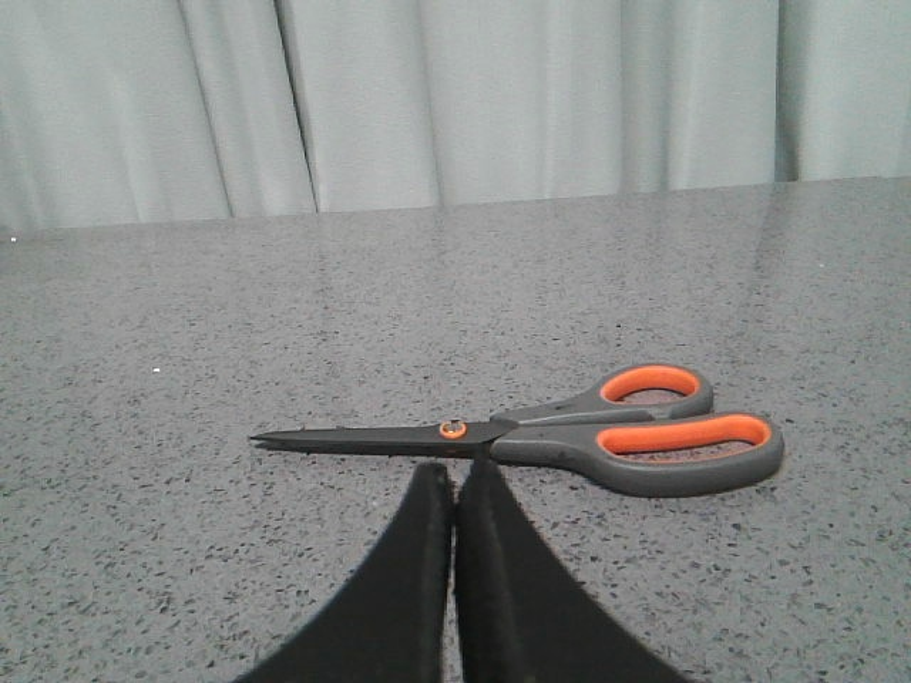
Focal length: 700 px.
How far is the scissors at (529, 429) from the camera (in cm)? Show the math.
Actual size ~ 18.5 cm
Edge pixels: (295, 429), (779, 429)
Apparent size = 779 - 295 = 484 px
Depth = focal length * actual size / apparent size = 700 * 18.5 / 484 = 26.8 cm
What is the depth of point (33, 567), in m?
0.23
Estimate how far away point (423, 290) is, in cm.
42.8
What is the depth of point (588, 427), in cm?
26.6
